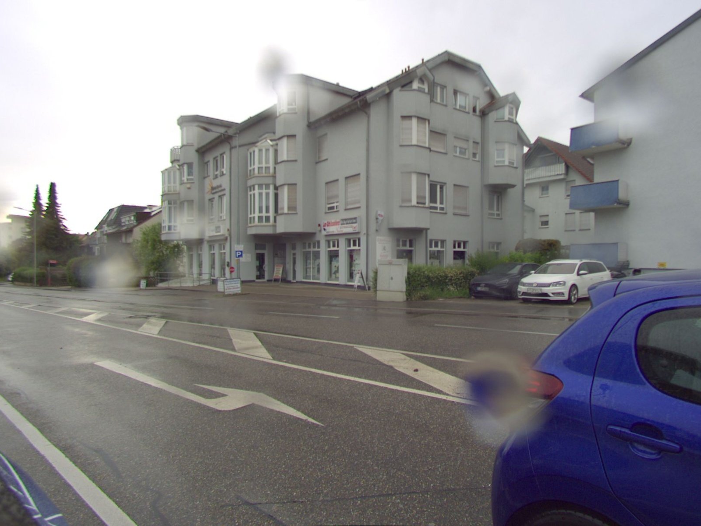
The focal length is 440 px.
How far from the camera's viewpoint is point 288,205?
25.8 m

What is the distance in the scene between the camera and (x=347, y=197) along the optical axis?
78.0ft

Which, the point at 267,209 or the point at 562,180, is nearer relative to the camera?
the point at 267,209

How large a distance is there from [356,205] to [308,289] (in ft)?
17.5

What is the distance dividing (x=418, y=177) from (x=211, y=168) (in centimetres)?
1661

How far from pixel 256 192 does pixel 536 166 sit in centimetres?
2750

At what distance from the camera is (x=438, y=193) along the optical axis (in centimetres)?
2504

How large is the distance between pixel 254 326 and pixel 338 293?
1108 cm

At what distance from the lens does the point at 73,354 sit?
7.89m

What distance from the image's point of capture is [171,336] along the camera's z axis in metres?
9.49

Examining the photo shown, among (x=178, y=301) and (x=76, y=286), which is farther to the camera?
(x=76, y=286)

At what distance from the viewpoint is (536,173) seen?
128 feet

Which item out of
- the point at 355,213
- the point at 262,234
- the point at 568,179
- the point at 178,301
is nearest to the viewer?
the point at 178,301

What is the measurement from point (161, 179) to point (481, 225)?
25225 millimetres

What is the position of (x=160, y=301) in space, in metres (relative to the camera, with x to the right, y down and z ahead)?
(-9.32, 1.83, 21.79)

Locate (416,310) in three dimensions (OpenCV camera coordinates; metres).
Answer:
(2.53, 1.76, 16.66)

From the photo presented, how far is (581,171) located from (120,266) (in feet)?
150

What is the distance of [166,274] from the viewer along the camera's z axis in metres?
41.5

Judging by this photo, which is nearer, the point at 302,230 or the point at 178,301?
the point at 178,301

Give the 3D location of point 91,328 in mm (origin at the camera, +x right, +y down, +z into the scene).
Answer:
(-6582, 1626, 11351)

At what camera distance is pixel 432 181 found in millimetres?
24581

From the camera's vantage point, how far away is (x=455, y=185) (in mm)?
25619

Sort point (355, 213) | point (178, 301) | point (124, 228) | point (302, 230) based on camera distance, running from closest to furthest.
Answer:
point (178, 301) < point (355, 213) < point (302, 230) < point (124, 228)
